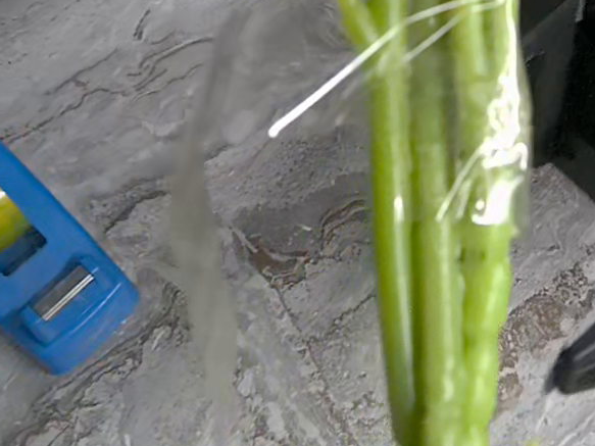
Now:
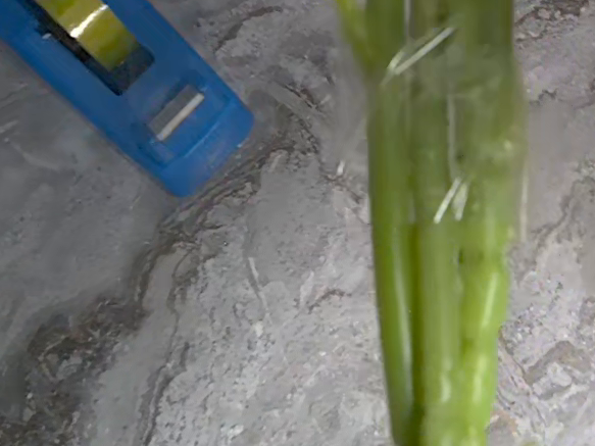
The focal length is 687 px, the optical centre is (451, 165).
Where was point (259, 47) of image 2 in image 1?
[150, 227]
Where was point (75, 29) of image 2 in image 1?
out of view
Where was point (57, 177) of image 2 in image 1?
out of view
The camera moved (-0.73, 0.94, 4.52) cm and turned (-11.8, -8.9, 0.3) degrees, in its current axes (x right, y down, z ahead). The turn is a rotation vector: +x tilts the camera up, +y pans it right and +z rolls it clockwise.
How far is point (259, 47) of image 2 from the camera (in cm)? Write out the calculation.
In image 1: (150, 227)
Lens distortion: small, but non-square pixels can throw off triangulation
Estimated depth ~ 33.7 cm
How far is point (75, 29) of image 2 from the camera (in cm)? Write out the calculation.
In image 1: out of view, so can't triangulate
Estimated depth ~ 27.9 cm
